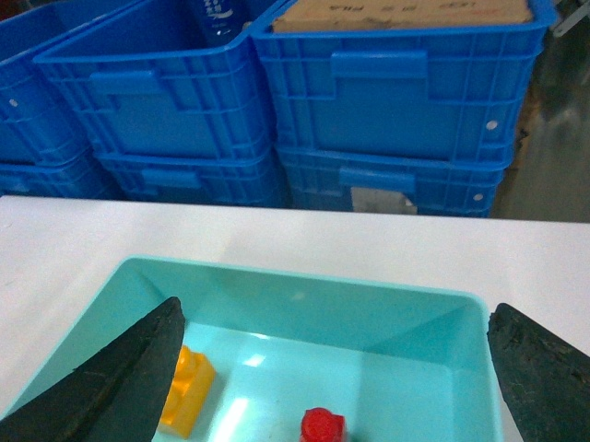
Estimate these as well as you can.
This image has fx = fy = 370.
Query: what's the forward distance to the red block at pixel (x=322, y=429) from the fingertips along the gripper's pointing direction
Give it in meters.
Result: 0.077
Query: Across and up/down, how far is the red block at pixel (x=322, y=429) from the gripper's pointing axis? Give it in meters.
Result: 0.005 right; 0.181 down
